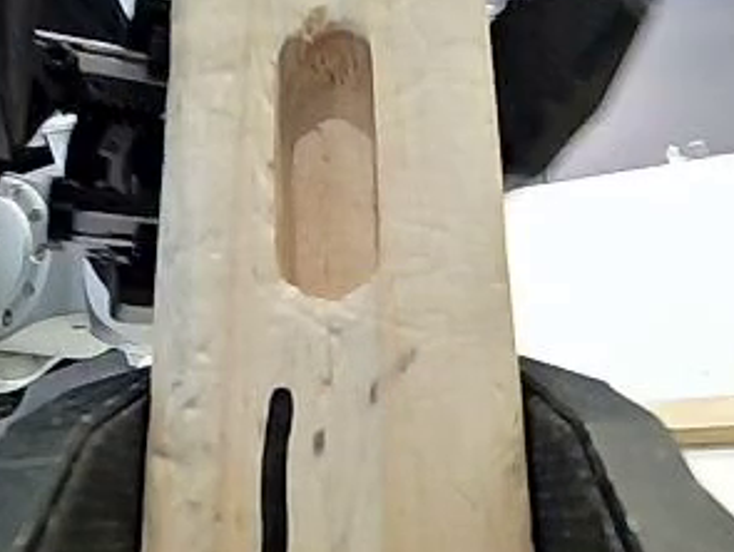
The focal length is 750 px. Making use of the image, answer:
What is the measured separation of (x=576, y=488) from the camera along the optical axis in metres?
0.070

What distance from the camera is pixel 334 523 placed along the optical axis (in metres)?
0.074

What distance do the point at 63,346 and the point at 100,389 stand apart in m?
0.191

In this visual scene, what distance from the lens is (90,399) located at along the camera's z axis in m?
0.080

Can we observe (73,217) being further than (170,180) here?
Yes

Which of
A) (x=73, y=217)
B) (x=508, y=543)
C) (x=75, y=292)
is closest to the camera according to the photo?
(x=508, y=543)

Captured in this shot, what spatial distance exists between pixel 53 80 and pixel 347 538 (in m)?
0.126

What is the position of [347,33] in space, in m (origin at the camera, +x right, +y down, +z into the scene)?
(-0.003, -0.029, 0.093)

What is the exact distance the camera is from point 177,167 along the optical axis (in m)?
0.089

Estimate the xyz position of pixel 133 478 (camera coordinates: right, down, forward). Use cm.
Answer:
(-2.4, 2.1, 7.5)

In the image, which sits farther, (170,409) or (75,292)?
(75,292)

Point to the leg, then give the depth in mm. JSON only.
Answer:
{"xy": [332, 329], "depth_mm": 80}

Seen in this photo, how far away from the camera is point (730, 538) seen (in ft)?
0.200

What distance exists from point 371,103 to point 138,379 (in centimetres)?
4.2

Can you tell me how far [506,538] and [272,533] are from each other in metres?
0.023

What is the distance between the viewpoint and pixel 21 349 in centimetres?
26.1

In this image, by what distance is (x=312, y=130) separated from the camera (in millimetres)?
94

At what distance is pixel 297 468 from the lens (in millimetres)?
76
